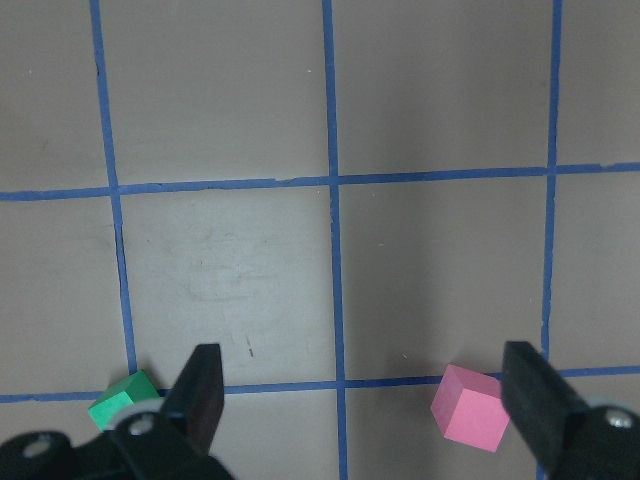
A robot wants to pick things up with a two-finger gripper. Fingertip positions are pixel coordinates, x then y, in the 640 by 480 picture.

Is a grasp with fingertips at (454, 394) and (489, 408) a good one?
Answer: No

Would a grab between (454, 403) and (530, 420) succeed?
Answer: No

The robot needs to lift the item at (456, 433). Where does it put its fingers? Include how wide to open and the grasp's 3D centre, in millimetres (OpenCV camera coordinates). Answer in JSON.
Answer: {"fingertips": [[430, 400], [507, 413]], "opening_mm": 89, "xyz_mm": [156, 187, 518]}

